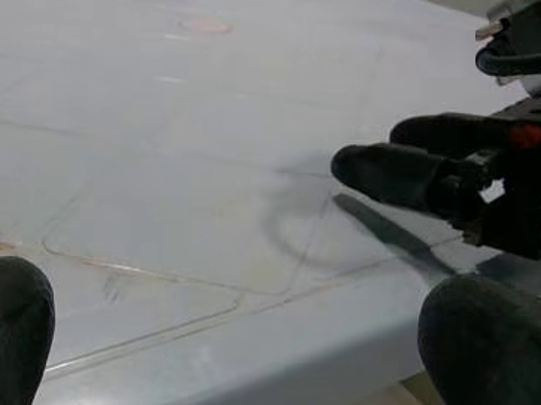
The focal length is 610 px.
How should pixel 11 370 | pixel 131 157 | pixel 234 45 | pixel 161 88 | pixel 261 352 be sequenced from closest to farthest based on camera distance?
1. pixel 11 370
2. pixel 261 352
3. pixel 131 157
4. pixel 161 88
5. pixel 234 45

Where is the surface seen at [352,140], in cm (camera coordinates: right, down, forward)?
(4.8, -3.7, 37.8)

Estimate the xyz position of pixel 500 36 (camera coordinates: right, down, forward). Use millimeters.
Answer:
(85, -62, 244)

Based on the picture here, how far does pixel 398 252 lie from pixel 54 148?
18.4 cm

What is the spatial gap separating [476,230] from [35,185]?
7.95 inches

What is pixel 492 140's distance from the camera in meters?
0.276

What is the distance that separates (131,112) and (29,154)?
0.274ft

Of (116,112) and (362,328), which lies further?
(116,112)

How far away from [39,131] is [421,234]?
21.1 cm

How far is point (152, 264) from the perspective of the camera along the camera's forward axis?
24.3 centimetres

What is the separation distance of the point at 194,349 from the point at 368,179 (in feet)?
0.438

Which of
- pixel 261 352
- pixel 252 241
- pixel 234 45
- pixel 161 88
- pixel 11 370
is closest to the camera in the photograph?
pixel 11 370

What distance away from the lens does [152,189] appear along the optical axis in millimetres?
294

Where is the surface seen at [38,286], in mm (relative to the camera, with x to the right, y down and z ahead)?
(-37, 13, 93)

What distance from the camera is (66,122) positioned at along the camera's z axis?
349mm

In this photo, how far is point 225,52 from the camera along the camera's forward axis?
0.510 meters

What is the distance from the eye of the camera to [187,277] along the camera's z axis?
238 millimetres

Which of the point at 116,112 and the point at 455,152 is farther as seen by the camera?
the point at 116,112

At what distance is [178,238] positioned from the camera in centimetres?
26.0

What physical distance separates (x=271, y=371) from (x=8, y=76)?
30.3 centimetres

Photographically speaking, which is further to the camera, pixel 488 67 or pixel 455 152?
pixel 455 152

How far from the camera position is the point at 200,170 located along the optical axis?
1.045 ft

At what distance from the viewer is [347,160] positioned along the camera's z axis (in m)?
0.309
